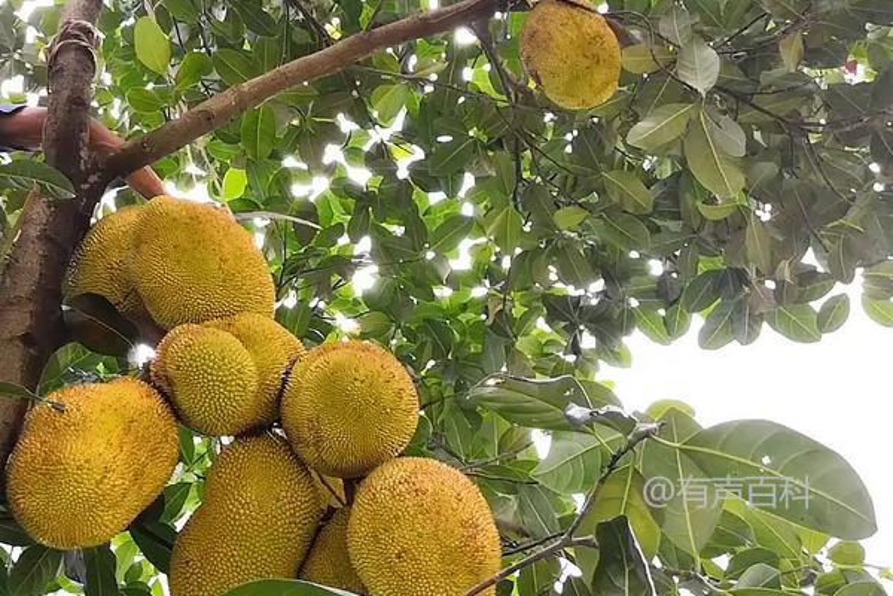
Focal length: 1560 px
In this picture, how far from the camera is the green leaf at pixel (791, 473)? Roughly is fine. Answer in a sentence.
The distance between the lens and the green leaf at pixel (791, 473) is 44 inches.
